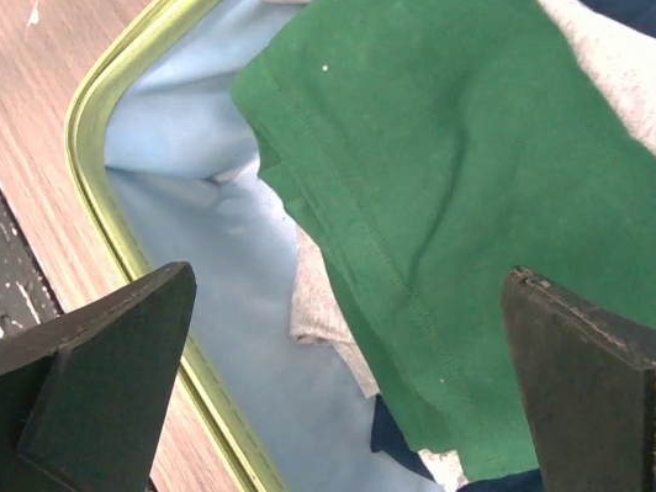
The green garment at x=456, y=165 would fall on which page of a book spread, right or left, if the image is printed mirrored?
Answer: left
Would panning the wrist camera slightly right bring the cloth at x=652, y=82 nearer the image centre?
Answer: yes
